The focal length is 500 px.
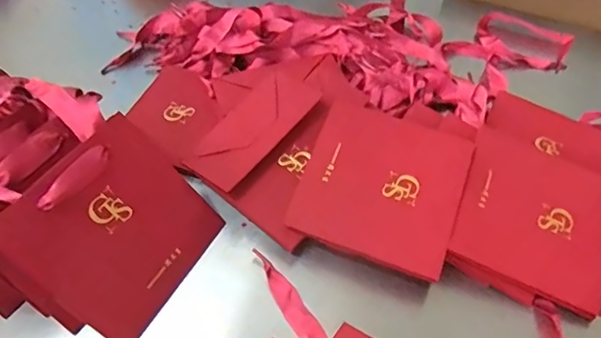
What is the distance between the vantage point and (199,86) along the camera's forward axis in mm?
567

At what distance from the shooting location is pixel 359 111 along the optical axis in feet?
1.64

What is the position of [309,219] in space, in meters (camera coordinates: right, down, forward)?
(0.008, 0.045, 0.440)

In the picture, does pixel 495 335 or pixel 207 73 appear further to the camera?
pixel 207 73

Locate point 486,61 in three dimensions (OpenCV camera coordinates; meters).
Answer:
(0.238, -0.137, 0.639)

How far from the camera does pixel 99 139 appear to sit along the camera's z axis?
39.7 centimetres

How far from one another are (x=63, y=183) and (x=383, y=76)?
33.9 cm

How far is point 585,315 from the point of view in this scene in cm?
42.2

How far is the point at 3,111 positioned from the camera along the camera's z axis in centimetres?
40.7

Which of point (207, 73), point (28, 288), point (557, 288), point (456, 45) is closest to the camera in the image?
point (28, 288)

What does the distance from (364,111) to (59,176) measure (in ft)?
0.93

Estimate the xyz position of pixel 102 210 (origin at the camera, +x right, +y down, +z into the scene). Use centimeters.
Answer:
(-15.5, 3.2, 38.9)

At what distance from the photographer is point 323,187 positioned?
452 millimetres

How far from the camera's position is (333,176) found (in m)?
0.46

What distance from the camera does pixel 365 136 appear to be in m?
0.47

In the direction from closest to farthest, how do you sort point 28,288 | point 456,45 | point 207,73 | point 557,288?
point 28,288
point 557,288
point 207,73
point 456,45

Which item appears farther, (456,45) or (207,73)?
(456,45)

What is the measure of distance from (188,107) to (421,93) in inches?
10.24

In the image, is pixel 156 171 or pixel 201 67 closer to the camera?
pixel 156 171

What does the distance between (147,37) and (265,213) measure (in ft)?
1.09

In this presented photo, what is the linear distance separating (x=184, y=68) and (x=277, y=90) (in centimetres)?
16.2

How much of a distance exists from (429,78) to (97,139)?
0.35 metres

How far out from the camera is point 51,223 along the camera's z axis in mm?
365
